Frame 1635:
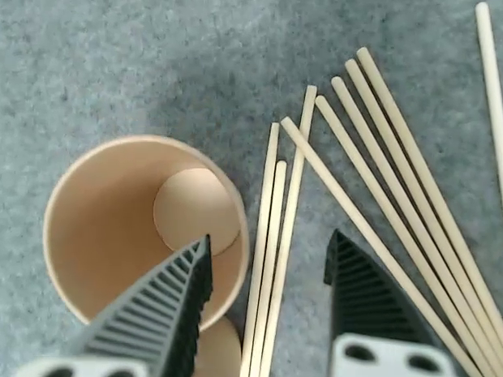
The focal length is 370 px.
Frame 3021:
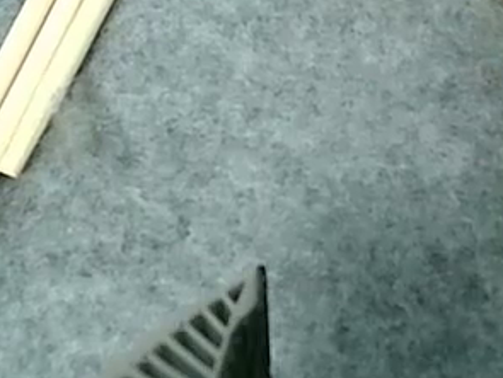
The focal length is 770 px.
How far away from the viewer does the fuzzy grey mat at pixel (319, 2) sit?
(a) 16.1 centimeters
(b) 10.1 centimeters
a
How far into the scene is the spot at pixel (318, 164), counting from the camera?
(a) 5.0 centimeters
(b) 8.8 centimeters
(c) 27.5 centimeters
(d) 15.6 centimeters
d
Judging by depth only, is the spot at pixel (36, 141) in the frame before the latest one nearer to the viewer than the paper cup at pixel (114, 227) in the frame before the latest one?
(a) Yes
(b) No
b
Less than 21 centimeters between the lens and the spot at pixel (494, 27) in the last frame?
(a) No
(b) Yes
b
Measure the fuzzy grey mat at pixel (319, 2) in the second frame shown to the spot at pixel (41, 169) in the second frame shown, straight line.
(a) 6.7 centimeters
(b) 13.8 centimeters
a
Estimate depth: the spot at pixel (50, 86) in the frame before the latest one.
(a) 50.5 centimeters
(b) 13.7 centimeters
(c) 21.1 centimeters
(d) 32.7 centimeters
c
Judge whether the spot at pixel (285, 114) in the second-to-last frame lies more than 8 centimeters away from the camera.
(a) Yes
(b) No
a
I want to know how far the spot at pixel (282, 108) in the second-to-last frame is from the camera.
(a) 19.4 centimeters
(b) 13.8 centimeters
a
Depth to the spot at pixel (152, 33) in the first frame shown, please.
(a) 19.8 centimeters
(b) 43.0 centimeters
a
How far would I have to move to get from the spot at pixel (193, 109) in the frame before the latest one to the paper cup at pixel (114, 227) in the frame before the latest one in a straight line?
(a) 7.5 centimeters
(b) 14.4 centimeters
a
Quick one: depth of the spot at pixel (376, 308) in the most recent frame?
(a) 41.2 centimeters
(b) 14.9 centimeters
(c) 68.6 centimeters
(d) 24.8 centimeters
b
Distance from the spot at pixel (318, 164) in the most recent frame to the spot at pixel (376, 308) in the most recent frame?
3.1 centimeters.
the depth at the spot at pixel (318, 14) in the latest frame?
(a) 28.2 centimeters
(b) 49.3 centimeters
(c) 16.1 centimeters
c
